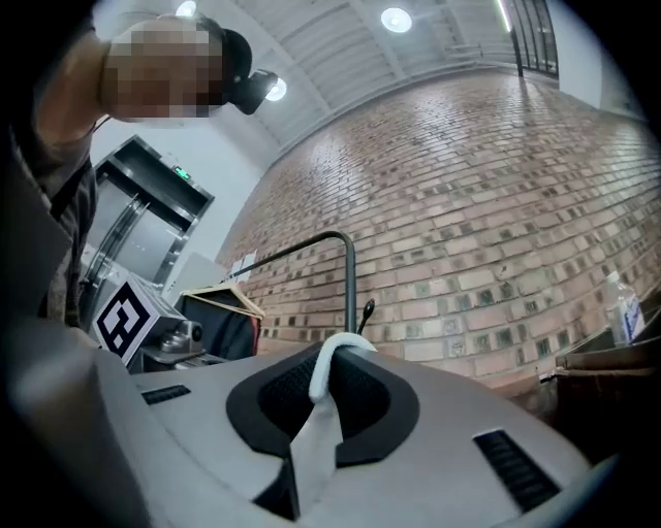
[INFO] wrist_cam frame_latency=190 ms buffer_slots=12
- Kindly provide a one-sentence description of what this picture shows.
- The picture is a wide-angle indoor view over a grey gripper, showing a person with a pixelated face on the left and various objects before a large brick wall.
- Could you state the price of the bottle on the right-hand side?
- The photo cannot show this.
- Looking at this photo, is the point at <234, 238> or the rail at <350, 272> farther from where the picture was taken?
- the point at <234, 238>
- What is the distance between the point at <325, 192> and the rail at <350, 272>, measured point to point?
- 91.7 cm
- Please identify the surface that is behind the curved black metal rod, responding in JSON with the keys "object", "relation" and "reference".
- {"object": "brick wall", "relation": "behind", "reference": "curved black metal rod"}
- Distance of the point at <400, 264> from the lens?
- 54.3 cm
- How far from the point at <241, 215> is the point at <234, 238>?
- 80.8 cm
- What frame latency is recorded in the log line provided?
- 190 ms
